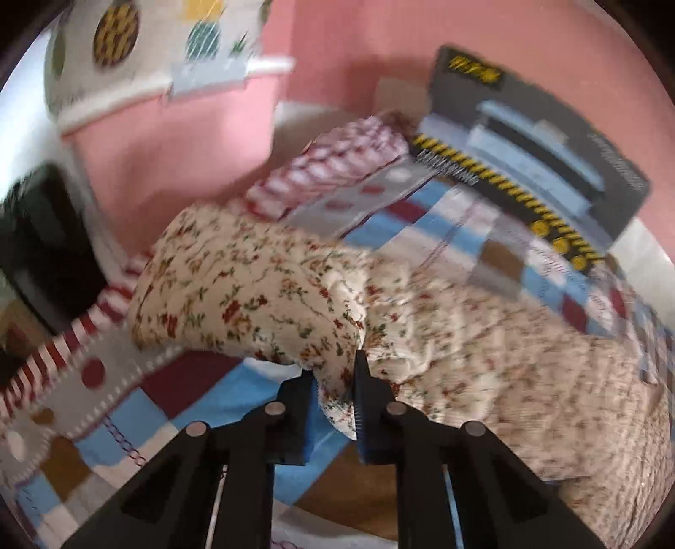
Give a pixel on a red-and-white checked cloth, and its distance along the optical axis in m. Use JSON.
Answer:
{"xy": [338, 161], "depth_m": 0.371}

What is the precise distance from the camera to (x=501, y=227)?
12.82 inches

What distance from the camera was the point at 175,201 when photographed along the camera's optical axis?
328 mm

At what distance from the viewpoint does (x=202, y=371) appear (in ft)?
0.51

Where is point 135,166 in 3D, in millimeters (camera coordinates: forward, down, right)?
(235, -161, -258)

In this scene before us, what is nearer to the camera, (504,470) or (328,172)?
(504,470)

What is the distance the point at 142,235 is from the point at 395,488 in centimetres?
42.4

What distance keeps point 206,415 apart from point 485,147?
50.0cm

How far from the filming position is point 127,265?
223 millimetres

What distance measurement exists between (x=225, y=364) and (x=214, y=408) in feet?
0.11

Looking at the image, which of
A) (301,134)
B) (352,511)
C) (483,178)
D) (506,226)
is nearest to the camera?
(352,511)

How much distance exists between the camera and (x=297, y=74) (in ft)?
2.04

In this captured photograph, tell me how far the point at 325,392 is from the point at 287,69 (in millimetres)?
476

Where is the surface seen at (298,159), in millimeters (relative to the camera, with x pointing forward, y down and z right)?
(374, -207, -57)

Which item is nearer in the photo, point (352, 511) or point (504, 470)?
point (504, 470)

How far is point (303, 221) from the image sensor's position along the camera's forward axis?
0.27m

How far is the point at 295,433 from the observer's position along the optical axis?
70 mm

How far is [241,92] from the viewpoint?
0.29 metres
